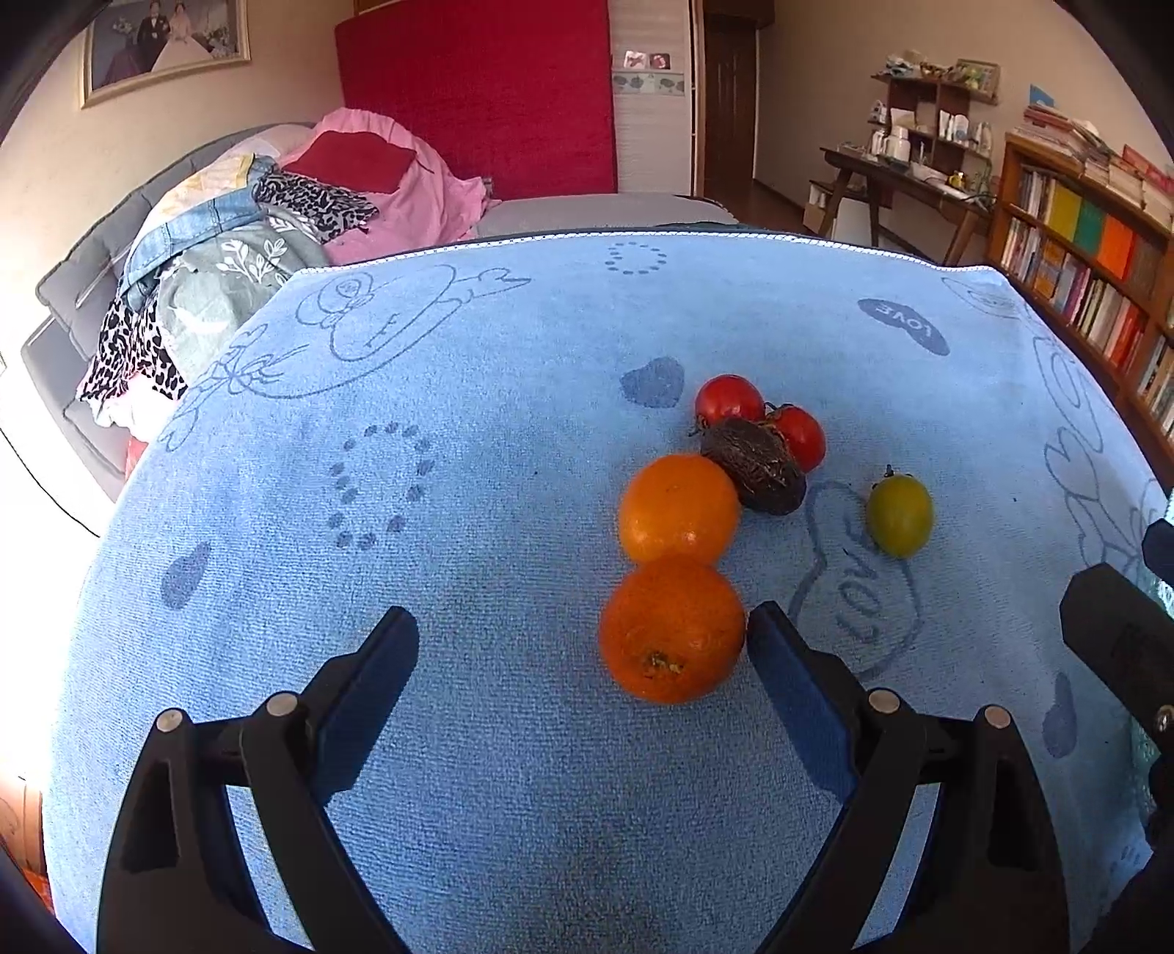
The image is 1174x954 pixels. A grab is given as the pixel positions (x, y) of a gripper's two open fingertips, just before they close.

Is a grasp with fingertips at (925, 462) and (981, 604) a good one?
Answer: No

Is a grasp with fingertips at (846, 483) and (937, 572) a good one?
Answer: Yes

